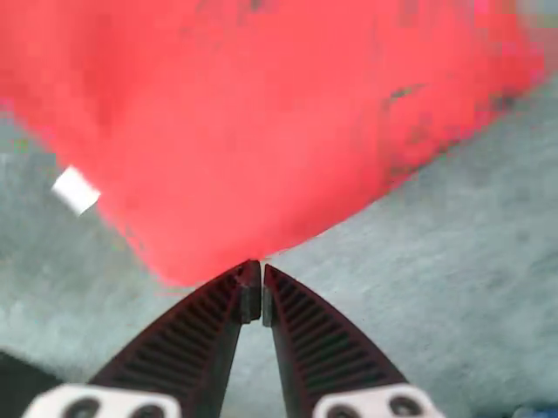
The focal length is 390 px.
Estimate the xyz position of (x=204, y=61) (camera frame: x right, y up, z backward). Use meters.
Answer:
(-0.029, 0.052, -0.139)

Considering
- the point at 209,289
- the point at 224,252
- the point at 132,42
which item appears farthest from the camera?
the point at 224,252

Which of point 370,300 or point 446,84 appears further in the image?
point 370,300

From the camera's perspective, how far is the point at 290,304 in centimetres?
10.9

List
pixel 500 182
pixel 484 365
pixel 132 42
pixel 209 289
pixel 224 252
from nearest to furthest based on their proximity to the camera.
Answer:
pixel 209 289 → pixel 132 42 → pixel 500 182 → pixel 224 252 → pixel 484 365

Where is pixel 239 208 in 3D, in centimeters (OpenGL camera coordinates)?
(-2.1, 0.0, -17.1)

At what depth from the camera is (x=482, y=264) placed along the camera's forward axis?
7.09 inches

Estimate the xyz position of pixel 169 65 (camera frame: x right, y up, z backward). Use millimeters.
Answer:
(-42, 51, -140)

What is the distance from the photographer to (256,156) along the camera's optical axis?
15.7 centimetres

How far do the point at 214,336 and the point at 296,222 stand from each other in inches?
3.33

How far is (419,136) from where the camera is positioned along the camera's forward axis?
0.149m

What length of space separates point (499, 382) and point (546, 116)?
6.35 inches

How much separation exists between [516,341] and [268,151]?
6.55 inches

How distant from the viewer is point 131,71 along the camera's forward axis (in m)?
0.142

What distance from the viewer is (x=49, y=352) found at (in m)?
0.236

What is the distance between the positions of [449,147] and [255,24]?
0.276 ft

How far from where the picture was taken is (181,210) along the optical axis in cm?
17.3

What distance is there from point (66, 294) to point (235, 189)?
0.116 m

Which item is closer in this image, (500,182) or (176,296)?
(500,182)

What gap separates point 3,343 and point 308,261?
0.194 m

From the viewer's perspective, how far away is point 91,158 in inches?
6.38

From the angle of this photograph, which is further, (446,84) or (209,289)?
(446,84)

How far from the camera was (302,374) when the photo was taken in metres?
0.083
